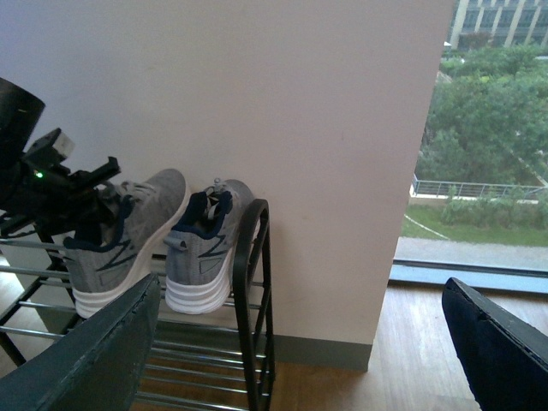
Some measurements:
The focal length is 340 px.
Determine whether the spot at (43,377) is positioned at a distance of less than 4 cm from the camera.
No

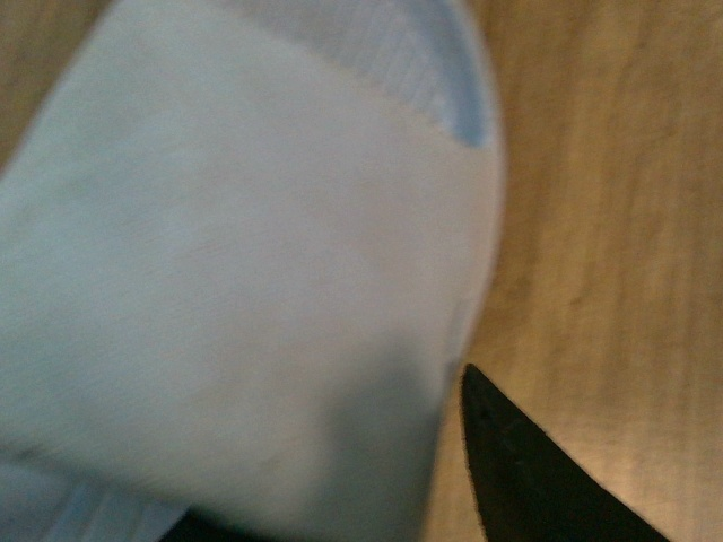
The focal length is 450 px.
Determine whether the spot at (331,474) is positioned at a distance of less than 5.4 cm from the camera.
No

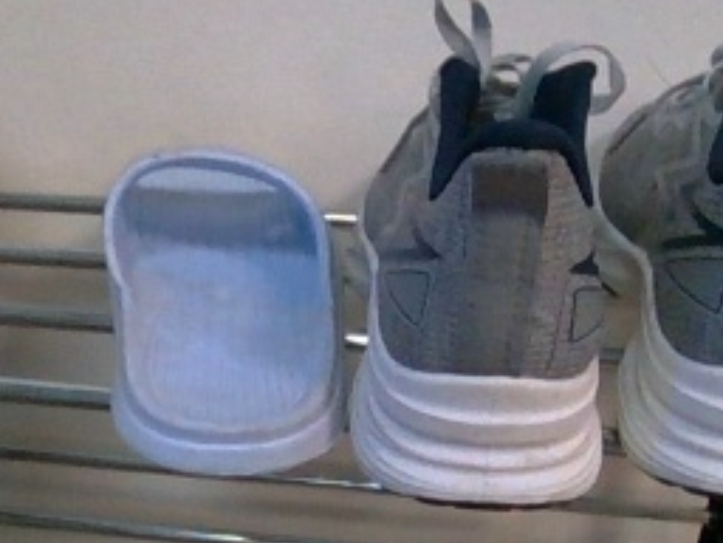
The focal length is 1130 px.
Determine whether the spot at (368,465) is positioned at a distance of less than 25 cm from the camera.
No

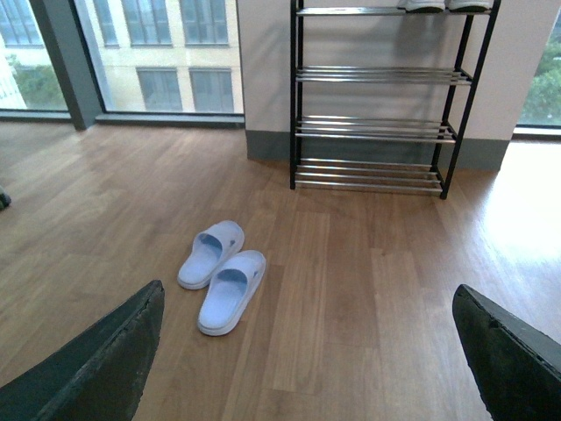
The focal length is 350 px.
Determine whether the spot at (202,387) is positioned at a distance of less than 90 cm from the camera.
Yes

